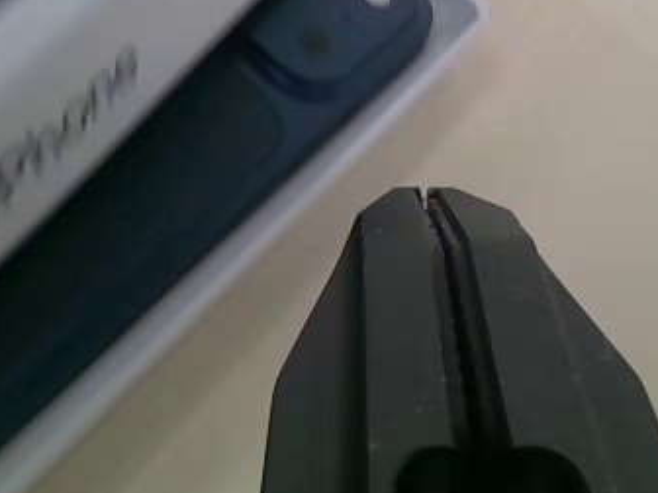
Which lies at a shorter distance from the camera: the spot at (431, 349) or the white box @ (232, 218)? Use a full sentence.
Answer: For the spot at (431, 349) versus the white box @ (232, 218), closer to the camera is the spot at (431, 349).
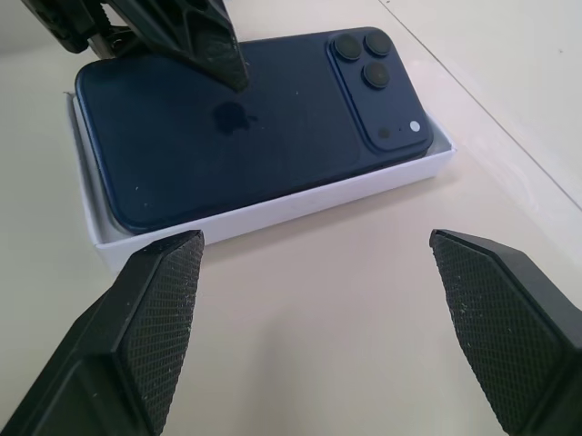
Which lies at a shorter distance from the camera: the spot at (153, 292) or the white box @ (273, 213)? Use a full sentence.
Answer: For the spot at (153, 292) versus the white box @ (273, 213), closer to the camera is the spot at (153, 292).
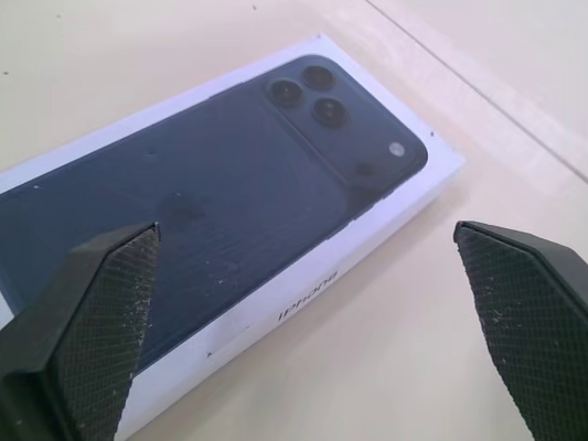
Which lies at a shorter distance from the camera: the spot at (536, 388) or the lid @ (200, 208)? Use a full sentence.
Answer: For the spot at (536, 388) versus the lid @ (200, 208), closer to the camera is the spot at (536, 388).
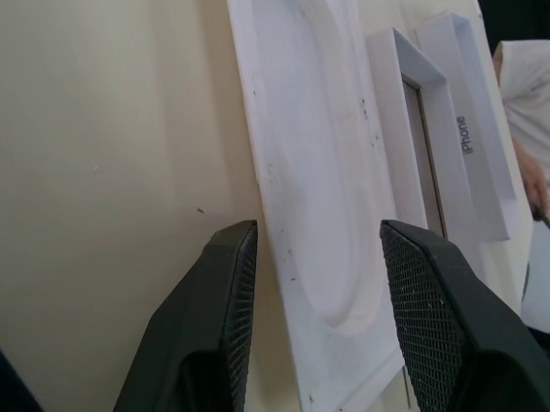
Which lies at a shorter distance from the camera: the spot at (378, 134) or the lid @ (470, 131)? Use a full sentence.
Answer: For the spot at (378, 134) versus the lid @ (470, 131), closer to the camera is the spot at (378, 134).
